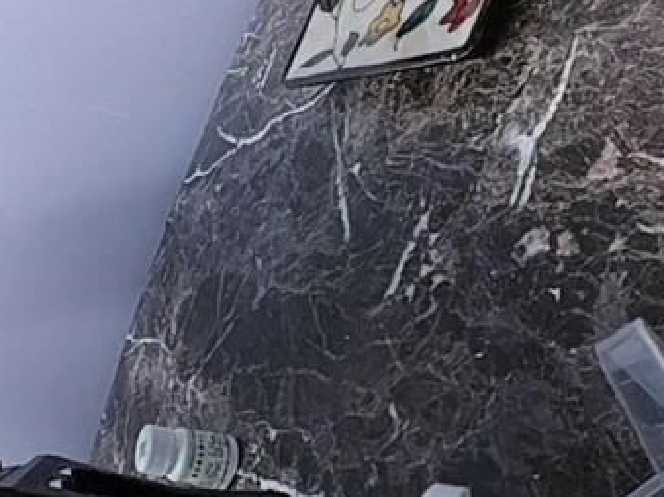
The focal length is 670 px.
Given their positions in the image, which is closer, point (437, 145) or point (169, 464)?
point (437, 145)

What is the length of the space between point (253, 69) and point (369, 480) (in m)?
0.431

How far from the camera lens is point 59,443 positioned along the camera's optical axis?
656 millimetres

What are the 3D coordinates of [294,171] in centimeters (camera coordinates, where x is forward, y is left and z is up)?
(41.4, 2.3, 4.8)

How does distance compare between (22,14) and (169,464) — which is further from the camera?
(22,14)

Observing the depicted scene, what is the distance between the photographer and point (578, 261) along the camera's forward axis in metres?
0.195

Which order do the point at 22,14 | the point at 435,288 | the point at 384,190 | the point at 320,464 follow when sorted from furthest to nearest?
the point at 22,14, the point at 384,190, the point at 320,464, the point at 435,288

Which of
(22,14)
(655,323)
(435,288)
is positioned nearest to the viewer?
(655,323)

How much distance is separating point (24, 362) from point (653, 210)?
62.8 cm

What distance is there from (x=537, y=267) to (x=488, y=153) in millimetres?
61

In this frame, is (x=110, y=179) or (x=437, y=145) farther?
(x=110, y=179)

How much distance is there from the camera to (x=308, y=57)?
42.2cm

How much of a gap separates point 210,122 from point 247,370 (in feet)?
1.129

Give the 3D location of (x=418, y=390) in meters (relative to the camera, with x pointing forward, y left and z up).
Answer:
(0.238, -0.031, -0.051)

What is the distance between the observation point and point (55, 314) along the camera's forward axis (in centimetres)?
65.0

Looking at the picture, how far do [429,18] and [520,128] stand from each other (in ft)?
0.327

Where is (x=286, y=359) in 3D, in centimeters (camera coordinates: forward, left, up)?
(33.4, 2.3, -5.5)

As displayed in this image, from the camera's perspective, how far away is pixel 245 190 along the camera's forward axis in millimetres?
477

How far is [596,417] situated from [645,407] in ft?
0.053

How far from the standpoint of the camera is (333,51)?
395 millimetres

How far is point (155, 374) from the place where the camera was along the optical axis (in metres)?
0.516

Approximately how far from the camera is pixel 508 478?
186 mm

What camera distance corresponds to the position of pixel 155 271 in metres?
0.622
